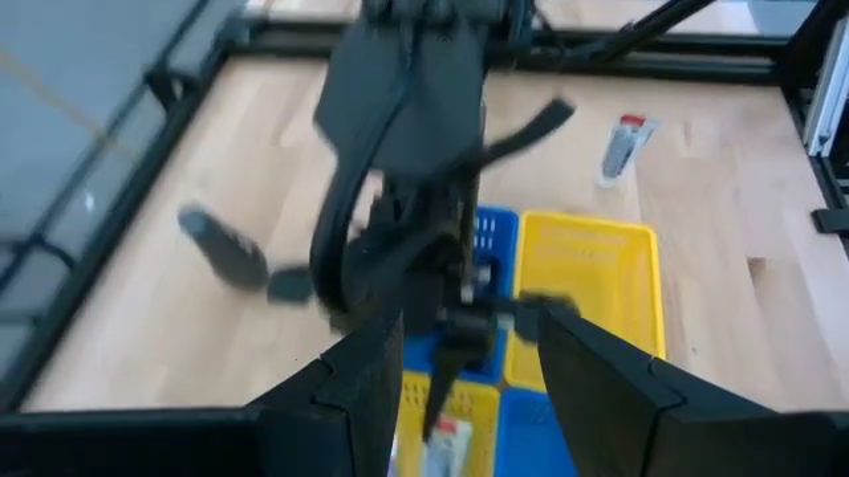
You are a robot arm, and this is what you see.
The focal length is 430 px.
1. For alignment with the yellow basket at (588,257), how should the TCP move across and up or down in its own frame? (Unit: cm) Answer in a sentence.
Move the gripper 13.7cm right and 9.2cm down.
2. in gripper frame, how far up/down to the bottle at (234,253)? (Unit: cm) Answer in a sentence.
Go 7.4cm down.
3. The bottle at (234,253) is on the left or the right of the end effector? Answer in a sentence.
It's left for the bottle at (234,253).
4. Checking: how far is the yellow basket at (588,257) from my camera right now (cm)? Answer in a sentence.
The yellow basket at (588,257) sits about 39.6cm away.
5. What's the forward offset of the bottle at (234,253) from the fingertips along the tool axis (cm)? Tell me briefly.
23.3cm ahead.
